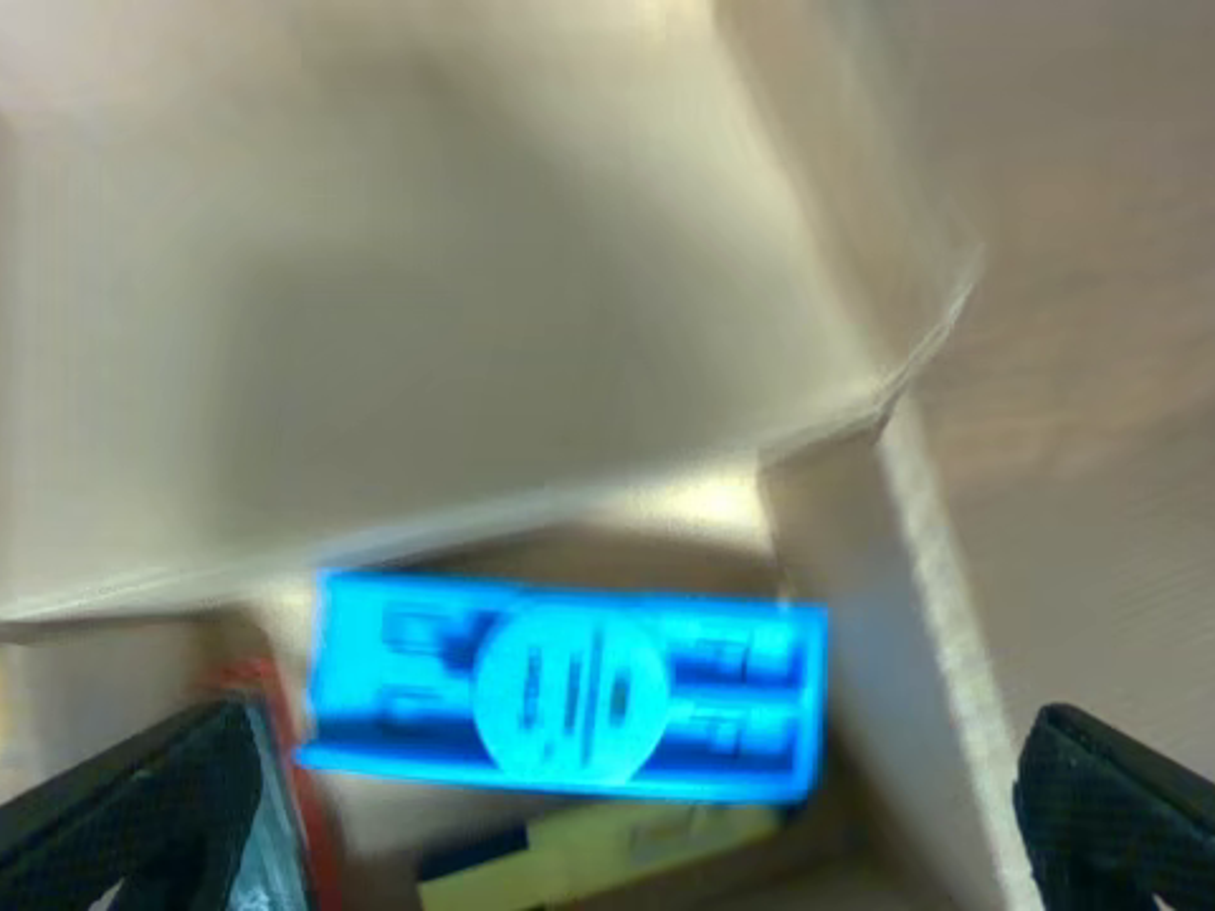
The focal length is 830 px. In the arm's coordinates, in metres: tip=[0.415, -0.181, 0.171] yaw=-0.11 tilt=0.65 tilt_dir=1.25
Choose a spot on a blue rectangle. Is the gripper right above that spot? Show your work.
Blue rectangle: pixel (560, 689)
Spot straight below the gripper: (549, 664)
Offset right in the image ≈ 0.003 m
Offset up in the image ≈ -0.007 m
Image right, in the arm's axes = (cos(yaw), sin(yaw)) = (cos(-0.11), sin(-0.11)) = (0.994, -0.110)
Image up, in the arm's axes = (-sin(yaw), cos(yaw)) = (0.110, 0.994)
Move = offset right × image right + offset up × image up = 0.003 × (0.994, -0.110) + (-0.007) × (0.110, 0.994) = (0.002, -0.007) m
New position = tip + move = (0.415, -0.181) + (0.002, -0.007) = (0.417, -0.188) m
Distance to move = √(0.002² + (-0.007)²) = 0.007 m
Lined up (within 0.02 m)? 0.007 < 0.02, so yes
